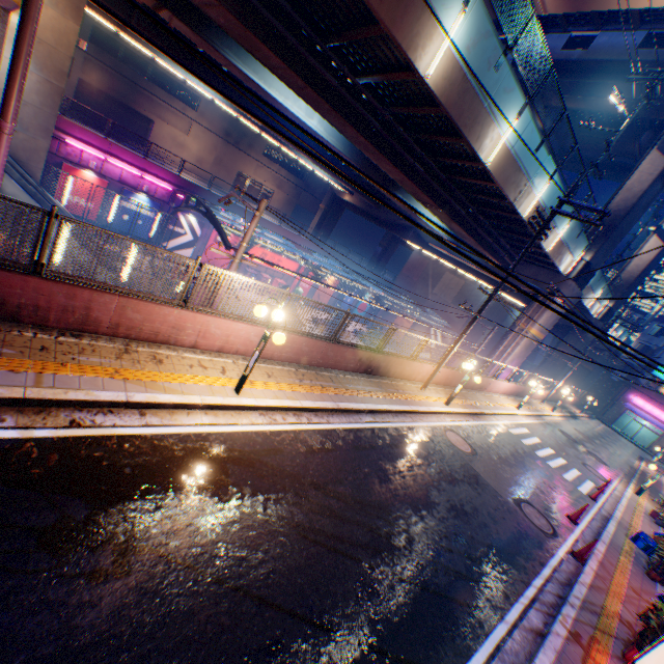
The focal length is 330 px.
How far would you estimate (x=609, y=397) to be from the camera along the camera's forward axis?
45.8 metres

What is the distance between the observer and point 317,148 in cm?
3005

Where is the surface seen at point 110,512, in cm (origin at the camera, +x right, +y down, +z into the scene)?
(-296, 240, 443)

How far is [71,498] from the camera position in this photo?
432cm

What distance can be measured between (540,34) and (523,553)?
53.2 ft

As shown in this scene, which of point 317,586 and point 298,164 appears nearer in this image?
point 317,586

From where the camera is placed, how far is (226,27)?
1080cm

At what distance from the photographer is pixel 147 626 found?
3.65 meters

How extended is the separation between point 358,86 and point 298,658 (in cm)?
1551

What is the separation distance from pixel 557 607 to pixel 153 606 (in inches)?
337

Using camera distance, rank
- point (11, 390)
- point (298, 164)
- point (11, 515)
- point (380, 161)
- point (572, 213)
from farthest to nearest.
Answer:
point (298, 164)
point (380, 161)
point (572, 213)
point (11, 390)
point (11, 515)

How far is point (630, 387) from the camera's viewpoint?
44.5m

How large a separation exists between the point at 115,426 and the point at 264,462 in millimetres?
2706

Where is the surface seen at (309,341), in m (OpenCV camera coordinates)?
(-0.70, 0.31, 10.44)

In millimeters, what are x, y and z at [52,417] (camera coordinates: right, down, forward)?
(-4313, 1320, 5121)

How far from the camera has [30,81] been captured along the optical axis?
16844 millimetres

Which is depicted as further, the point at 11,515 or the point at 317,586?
the point at 317,586

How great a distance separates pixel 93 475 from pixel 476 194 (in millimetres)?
19207

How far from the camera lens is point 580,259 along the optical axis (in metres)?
23.7

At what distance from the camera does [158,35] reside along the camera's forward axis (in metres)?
20.8

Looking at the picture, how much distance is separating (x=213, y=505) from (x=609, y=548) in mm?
13400

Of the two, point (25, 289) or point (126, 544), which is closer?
point (126, 544)

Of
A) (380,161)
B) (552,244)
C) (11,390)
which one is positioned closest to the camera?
(11,390)
